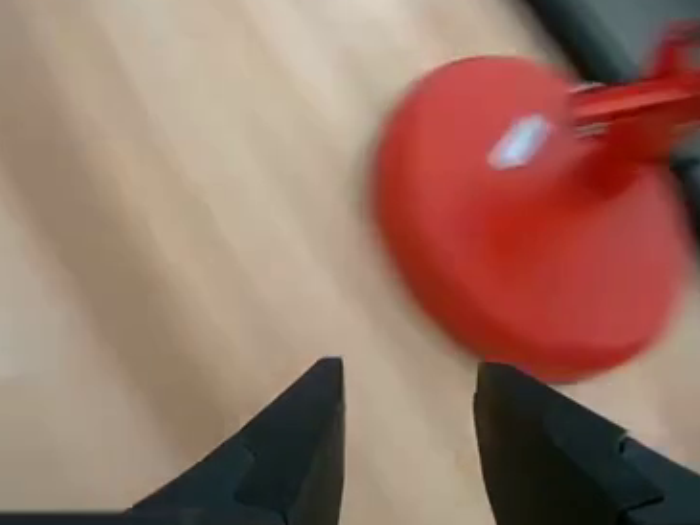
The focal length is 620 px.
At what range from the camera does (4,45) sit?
22.5 centimetres

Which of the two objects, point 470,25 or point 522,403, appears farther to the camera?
point 470,25

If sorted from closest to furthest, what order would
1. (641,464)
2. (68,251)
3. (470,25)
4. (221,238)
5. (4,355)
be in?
1. (641,464)
2. (4,355)
3. (68,251)
4. (221,238)
5. (470,25)

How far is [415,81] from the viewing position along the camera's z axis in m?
0.299

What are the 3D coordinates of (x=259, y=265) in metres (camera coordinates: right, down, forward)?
(-0.033, 0.001, 0.226)

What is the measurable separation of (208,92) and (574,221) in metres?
0.158

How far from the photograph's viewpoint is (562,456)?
7.0cm

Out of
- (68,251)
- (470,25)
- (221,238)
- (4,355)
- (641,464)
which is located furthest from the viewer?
(470,25)

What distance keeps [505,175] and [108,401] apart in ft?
0.570

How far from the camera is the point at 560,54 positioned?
0.352 meters

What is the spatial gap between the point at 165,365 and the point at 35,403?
1.51 inches

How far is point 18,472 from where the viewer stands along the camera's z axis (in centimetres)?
17.1

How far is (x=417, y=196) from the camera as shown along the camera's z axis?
0.238 meters

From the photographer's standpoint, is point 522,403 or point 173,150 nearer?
point 522,403

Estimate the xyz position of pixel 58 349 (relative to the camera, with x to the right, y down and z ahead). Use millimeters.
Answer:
(-89, 27, 189)

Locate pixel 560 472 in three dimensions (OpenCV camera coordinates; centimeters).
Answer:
(2.4, 2.4, 7.0)

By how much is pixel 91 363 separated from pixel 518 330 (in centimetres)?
14.8

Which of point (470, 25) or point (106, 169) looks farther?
point (470, 25)

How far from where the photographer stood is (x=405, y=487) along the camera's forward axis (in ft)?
0.692

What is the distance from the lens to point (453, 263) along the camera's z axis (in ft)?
0.753

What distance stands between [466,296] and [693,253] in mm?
163

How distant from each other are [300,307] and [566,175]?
13.1 cm

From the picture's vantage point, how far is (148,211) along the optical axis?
0.718 ft
